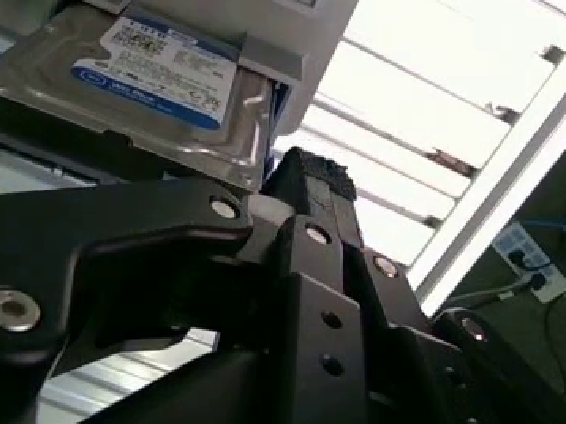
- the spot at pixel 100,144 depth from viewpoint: 20.7 centimetres.
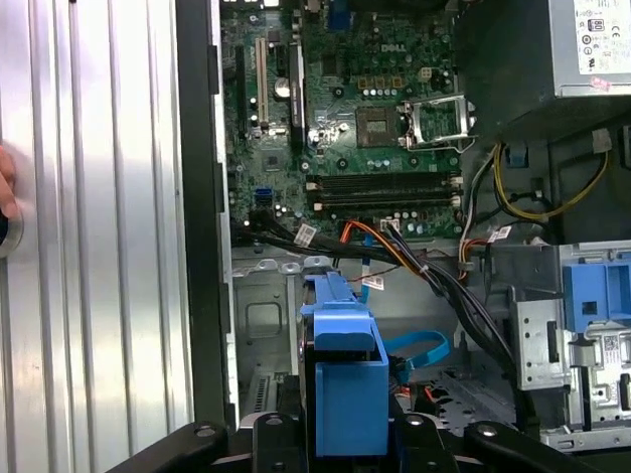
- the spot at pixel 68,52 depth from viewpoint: 41.6 centimetres.
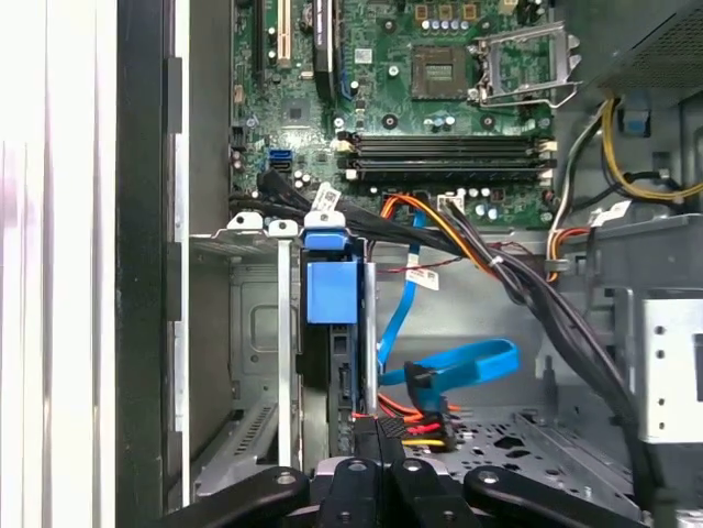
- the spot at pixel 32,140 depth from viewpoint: 34.8 centimetres.
